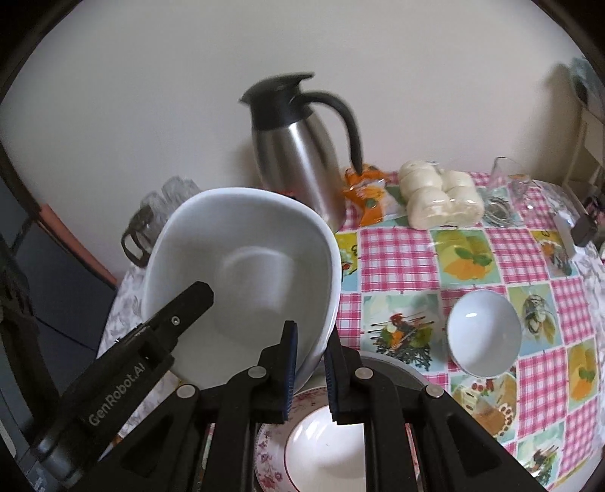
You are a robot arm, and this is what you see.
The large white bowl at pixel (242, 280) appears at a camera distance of 165 mm.
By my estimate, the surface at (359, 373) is 76 mm from the camera.
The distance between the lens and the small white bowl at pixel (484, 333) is 238 mm.
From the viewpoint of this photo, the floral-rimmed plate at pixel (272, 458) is 198 mm away.
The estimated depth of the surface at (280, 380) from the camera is 74 mm.
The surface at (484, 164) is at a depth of 411 mm.
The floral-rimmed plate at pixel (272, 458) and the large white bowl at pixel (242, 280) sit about 213 mm from each other.
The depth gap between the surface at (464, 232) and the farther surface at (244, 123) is 91 mm.
